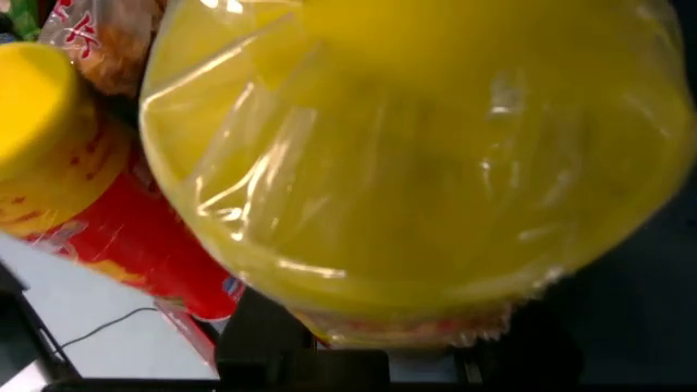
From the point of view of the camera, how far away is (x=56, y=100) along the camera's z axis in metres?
0.11

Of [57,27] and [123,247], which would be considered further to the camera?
[57,27]

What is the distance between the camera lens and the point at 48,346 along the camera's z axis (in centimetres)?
47.8

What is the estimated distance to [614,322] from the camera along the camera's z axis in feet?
0.83

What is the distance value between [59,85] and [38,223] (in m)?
0.05

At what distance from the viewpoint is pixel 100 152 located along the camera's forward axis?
0.13 meters

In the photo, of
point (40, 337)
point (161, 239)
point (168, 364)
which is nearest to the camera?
point (161, 239)

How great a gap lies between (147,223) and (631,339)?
12.19 inches

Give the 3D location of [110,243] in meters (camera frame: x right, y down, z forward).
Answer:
(-0.102, 0.019, 0.153)

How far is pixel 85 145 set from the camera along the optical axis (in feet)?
0.41

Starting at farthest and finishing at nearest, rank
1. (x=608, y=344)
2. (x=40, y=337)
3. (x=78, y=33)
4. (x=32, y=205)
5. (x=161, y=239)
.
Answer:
(x=40, y=337) > (x=78, y=33) > (x=608, y=344) > (x=161, y=239) > (x=32, y=205)

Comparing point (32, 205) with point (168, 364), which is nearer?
point (32, 205)

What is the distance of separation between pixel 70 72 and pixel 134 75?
0.34m

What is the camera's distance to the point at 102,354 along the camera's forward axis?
1.21 m

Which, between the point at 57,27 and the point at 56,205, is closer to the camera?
the point at 56,205

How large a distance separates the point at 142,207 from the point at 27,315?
52.1cm

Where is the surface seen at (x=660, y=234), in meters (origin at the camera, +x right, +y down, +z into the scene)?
(0.240, 0.028, 0.277)

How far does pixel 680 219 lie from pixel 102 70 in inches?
21.60

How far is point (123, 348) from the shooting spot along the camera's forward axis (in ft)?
3.98

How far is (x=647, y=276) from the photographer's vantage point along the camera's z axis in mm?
264

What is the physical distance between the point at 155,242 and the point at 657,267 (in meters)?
0.34

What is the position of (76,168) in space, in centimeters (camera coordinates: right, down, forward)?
(-9.6, -1.1, 12.6)

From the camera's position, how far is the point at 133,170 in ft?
0.49
